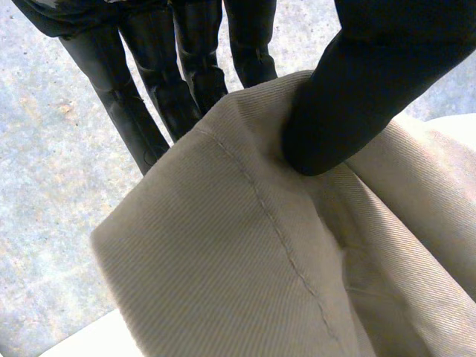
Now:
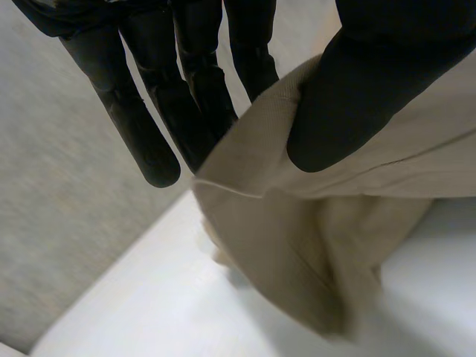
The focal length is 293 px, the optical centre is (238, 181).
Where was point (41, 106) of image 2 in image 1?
[114, 150]
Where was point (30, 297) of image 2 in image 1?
[41, 315]
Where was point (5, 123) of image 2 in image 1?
[82, 157]
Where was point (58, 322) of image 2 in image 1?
[56, 346]
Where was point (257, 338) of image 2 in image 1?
out of view
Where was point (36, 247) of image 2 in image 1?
[64, 268]
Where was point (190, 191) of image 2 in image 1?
hidden
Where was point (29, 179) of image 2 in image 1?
[82, 207]
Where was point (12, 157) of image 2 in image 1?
[76, 186]
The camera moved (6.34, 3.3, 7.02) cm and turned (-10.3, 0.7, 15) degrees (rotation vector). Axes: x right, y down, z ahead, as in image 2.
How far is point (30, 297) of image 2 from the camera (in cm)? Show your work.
Same point in image 1: (41, 315)
Lens distortion: small
Corrected for the turn = (41, 315) rotated by (10.3, -0.7, -15) degrees = (83, 299)
Parallax in x = 83 - 30 = 53 px
Pixels from centre = 83 - 238 = -155 px
Depth = (focal length * move right - pixels from centre * move ahead) / parallax = (293 * 6.34 - (-155) * 7.02) / 53 = (1857.62 - (-1088.1)) / 53 = 2945.72 / 53 = 55.6 cm
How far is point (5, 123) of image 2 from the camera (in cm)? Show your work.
Same point in image 1: (82, 157)
Lens distortion: small
Corrected for the turn = (82, 157) rotated by (10.3, -0.7, -15) degrees = (67, 146)
Parallax in x = 67 - 5 = 62 px
Pixels from centre = 67 - 238 = -171 px
Depth = (focal length * move right - pixels from centre * move ahead) / parallax = (293 * 6.34 - (-171) * 7.02) / 62 = (1857.62 - (-1200.42)) / 62 = 3058.04 / 62 = 49.3 cm
